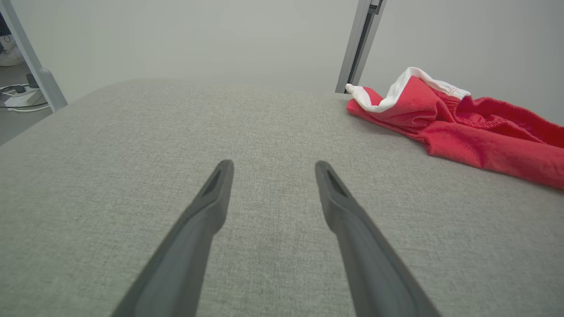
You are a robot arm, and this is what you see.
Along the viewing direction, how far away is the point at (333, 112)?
30.9 centimetres
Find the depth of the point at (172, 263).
6.1 centimetres
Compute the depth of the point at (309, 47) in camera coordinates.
59.7 centimetres
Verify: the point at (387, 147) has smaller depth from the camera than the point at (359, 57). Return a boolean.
True
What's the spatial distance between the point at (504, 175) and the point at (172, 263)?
32.3 centimetres
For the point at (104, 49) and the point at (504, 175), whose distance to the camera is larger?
The point at (104, 49)
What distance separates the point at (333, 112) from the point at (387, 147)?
9.3 centimetres
